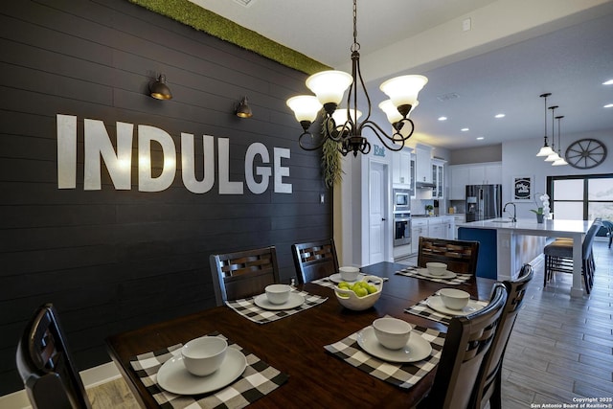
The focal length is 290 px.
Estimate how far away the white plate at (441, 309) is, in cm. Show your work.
Endpoints: (424, 302), (481, 309)
Physical size ≈ 27.6 cm
Size in pixels = sqrt((481 - 424)^2 + (309 - 302)^2) = 57 px
Distance = focal length * physical size / size in pixels = 290 * 27.6 / 57 = 140.4 cm
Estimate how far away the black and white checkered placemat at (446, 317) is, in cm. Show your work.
Endpoints: (405, 312), (487, 302)
Physical size ≈ 38.4 cm
Size in pixels = sqrt((487 - 405)^2 + (312 - 302)^2) = 83 px
Distance = focal length * physical size / size in pixels = 290 * 38.4 / 83 = 134.2 cm
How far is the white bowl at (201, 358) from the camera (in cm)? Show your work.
Endpoints: (180, 353), (226, 353)
Physical size ≈ 13.8 cm
Size in pixels = 226 - 180 = 46 px
Distance = focal length * physical size / size in pixels = 290 * 13.8 / 46 = 87.0 cm
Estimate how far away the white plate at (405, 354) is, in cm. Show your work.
Endpoints: (356, 341), (432, 349)
Physical size ≈ 26.6 cm
Size in pixels = sqrt((432 - 356)^2 + (349 - 341)^2) = 76 px
Distance = focal length * physical size / size in pixels = 290 * 26.6 / 76 = 101.5 cm
